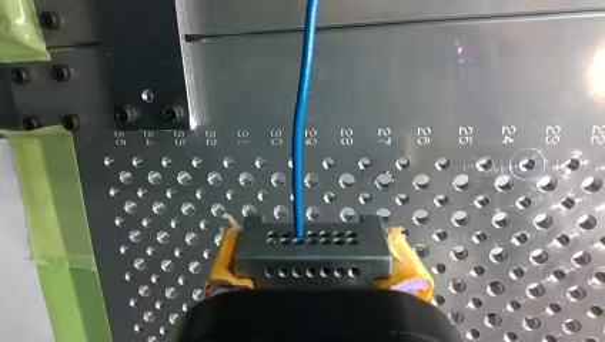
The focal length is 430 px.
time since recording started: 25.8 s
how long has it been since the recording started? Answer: it's been 25.8 seconds since the recording started.
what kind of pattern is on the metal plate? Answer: it has rows of round holes all over its lower part.
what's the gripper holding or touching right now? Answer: it looks to be holding or touching a blue cable.
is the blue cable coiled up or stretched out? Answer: it's stretched out, with just a slight bend.
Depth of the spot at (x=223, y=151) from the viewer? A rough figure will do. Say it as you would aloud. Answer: Twenty-five centimetres.
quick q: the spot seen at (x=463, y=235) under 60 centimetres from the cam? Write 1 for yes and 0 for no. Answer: 1
